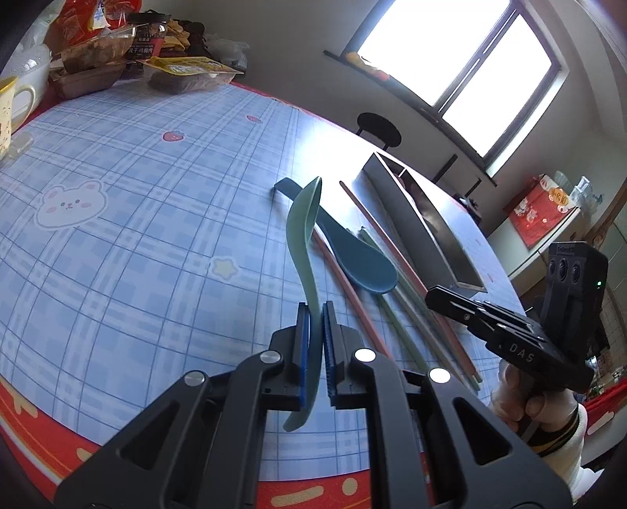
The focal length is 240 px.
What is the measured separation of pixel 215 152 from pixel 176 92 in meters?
0.201

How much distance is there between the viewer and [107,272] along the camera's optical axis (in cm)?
10.2

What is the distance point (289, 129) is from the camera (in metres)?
0.369

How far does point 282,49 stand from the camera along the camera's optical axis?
2.868 feet

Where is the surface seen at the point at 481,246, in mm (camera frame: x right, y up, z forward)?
(465, 13, 550)

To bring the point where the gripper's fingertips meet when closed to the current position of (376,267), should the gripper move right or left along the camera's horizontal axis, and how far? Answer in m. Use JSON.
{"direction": "right", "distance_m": 0.052}

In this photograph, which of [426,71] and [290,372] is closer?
[290,372]

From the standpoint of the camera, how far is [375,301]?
7.87 inches

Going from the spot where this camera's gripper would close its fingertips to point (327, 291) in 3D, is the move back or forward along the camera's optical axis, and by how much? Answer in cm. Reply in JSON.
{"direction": "forward", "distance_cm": 5.0}

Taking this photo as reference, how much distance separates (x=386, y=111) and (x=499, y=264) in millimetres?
1015

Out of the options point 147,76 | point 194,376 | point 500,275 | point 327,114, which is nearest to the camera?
point 194,376

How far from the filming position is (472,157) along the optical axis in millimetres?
1347

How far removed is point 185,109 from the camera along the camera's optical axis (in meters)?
0.262

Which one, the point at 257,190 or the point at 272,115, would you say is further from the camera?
the point at 272,115

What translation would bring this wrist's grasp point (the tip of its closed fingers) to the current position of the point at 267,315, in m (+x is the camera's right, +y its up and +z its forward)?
(-0.028, -0.005, 0.013)

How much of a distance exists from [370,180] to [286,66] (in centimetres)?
100.8

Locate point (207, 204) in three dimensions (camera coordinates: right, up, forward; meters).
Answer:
(-0.084, 0.037, 0.176)

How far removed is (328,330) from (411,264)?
0.686 ft

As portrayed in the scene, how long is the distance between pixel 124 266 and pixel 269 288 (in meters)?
0.097

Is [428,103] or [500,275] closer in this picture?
[500,275]

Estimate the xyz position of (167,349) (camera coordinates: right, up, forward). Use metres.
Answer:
(-0.074, -0.050, 0.099)

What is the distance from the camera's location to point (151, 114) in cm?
21.8

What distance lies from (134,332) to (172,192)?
0.115m

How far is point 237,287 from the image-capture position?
0.477ft

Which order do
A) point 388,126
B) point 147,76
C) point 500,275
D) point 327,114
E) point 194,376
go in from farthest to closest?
1. point 327,114
2. point 388,126
3. point 500,275
4. point 147,76
5. point 194,376

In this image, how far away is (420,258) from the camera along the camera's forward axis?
0.875 feet

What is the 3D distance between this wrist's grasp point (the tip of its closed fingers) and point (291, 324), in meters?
0.025
